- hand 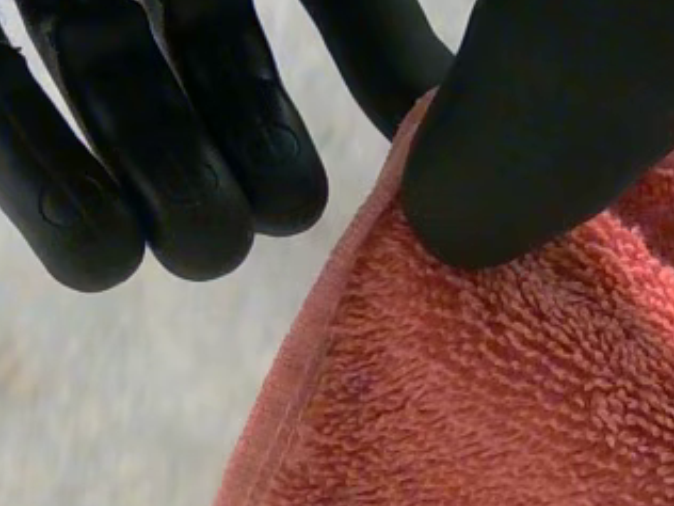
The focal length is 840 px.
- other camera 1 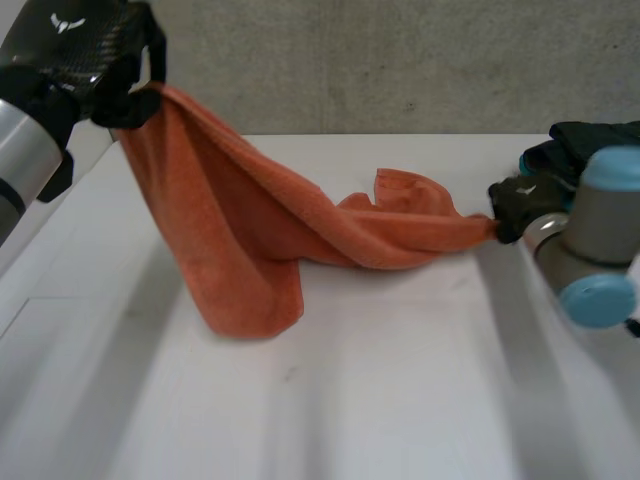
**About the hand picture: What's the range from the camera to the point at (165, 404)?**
The depth is 65.1 cm.

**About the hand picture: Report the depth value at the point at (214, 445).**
Roughly 65.7 cm.

